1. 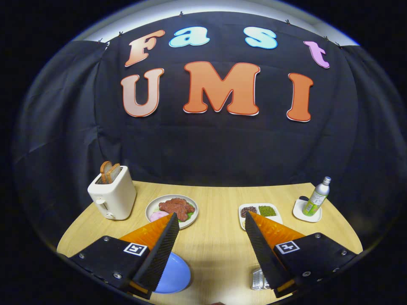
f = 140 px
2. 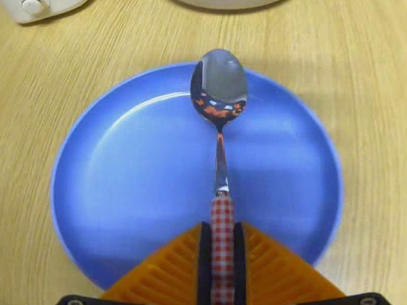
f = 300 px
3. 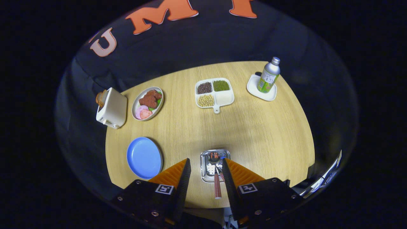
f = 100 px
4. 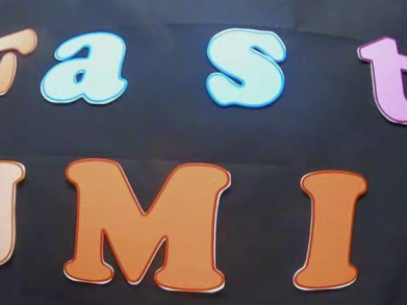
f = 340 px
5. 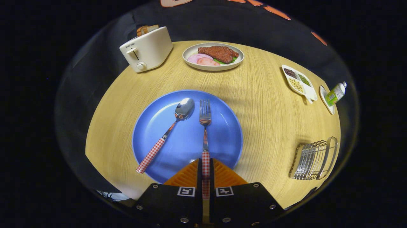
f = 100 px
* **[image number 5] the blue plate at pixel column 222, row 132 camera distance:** 0.188 m
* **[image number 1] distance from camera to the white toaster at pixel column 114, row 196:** 0.371 m
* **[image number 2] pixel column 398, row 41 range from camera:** 0.256 m
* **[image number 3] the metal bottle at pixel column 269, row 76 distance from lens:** 0.274 m
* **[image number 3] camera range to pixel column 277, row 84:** 0.389 m
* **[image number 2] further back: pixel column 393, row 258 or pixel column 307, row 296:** pixel column 393, row 258
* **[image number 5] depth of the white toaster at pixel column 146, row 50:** 0.204 m
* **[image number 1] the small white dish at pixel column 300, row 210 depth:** 0.392 m
